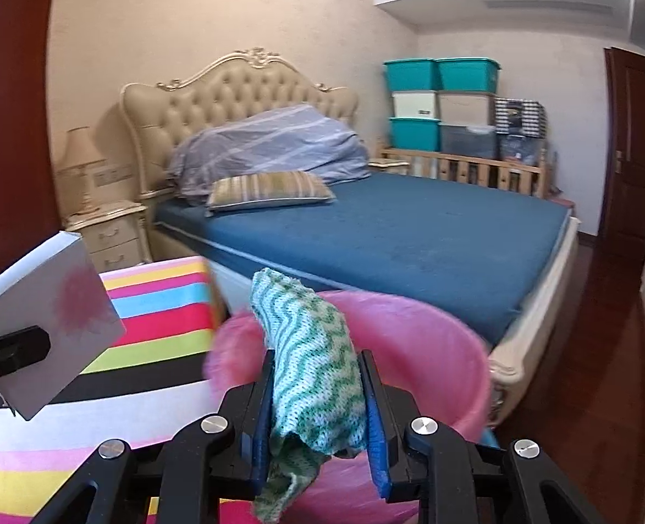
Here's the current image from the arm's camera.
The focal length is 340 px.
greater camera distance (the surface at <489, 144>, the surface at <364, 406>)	the surface at <489, 144>
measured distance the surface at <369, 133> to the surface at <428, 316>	11 feet
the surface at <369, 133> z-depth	11 feet
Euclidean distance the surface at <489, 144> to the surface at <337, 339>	10 feet
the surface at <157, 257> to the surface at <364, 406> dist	7 feet
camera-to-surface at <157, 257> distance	6 feet
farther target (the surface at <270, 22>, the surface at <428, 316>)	the surface at <270, 22>
